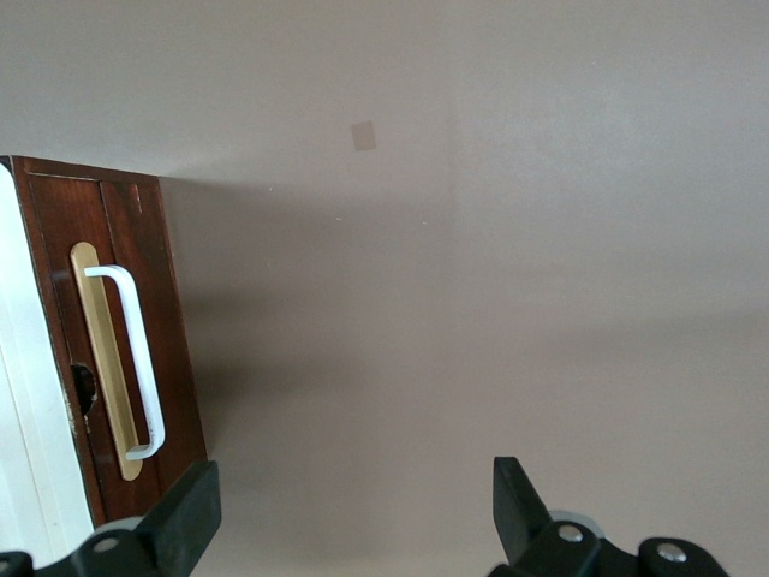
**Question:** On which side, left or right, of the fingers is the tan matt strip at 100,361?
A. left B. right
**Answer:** A

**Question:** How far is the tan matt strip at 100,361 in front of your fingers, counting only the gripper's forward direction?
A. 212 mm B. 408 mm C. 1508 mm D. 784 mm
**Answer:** A

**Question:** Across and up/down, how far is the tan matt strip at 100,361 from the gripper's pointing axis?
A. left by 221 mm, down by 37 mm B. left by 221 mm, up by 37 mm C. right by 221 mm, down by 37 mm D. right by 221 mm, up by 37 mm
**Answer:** A

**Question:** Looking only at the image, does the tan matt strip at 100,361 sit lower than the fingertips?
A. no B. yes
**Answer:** A

